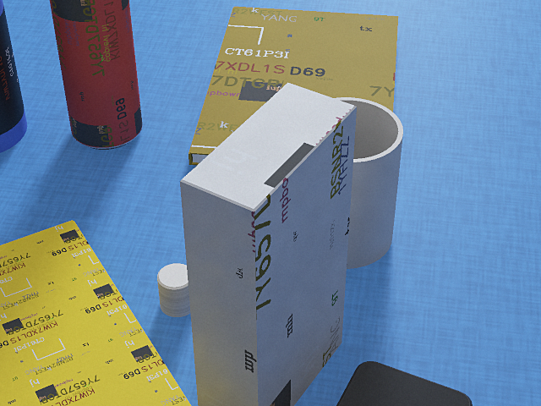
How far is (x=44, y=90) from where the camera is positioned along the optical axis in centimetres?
79.6

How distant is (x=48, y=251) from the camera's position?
63.3 cm

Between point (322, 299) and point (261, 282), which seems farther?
point (322, 299)

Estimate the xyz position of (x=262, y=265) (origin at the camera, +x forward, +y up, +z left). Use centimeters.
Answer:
(45.0, -2.8, 0.4)

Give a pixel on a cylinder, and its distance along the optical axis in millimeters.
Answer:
(174, 290), 592 millimeters

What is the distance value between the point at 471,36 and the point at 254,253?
1.580 feet

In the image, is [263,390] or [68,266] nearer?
[263,390]

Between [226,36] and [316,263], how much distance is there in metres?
0.372

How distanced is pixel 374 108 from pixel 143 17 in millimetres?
326

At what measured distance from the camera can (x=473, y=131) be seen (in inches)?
29.60

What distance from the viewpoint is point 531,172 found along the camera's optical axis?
71.5cm

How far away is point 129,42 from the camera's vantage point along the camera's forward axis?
69.4cm

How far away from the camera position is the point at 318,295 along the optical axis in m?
0.528

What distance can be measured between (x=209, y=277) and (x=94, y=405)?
0.405ft

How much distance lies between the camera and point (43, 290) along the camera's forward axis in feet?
1.990

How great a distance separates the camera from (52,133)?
752 mm

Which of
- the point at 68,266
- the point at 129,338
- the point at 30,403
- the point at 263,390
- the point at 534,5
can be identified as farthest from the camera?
the point at 534,5

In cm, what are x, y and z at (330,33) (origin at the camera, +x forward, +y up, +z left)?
(83.8, 14.2, -5.0)
